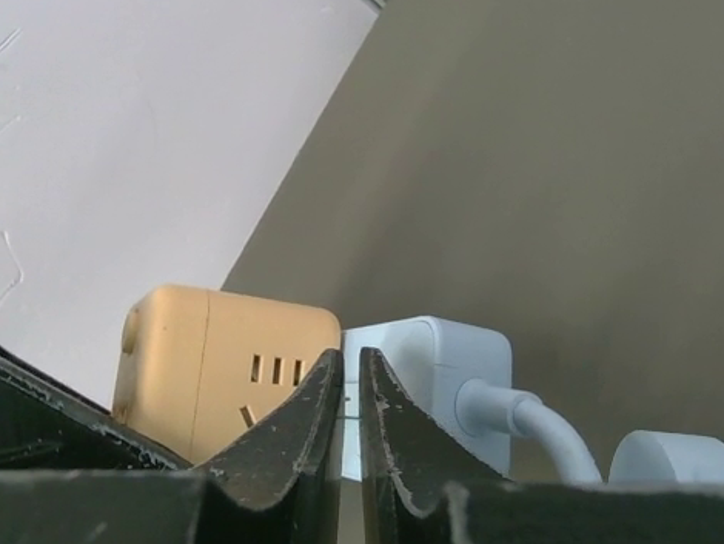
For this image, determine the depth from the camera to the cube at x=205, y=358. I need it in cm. 15.5
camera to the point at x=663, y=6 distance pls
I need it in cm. 22.4
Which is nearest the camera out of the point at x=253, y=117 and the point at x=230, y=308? point at x=230, y=308
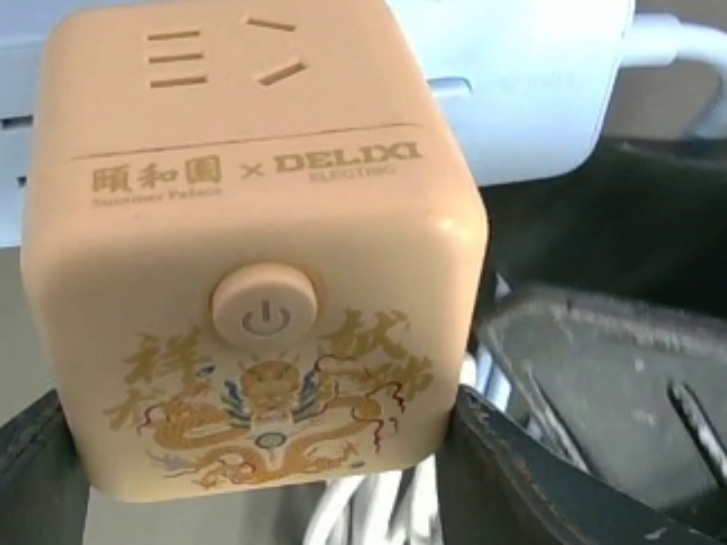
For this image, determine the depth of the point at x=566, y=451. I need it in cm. 16.9
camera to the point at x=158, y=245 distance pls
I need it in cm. 10.4
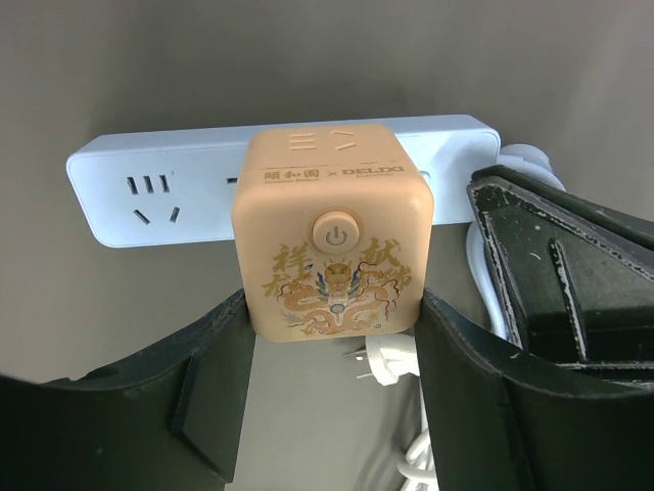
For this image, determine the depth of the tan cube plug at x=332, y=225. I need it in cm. 10.8
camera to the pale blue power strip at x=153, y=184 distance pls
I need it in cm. 16.5
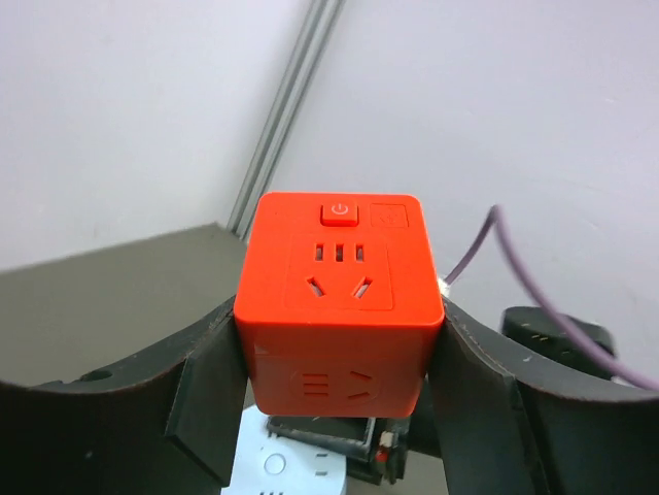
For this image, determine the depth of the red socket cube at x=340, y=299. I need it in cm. 11.0
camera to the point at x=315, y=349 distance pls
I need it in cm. 11.3
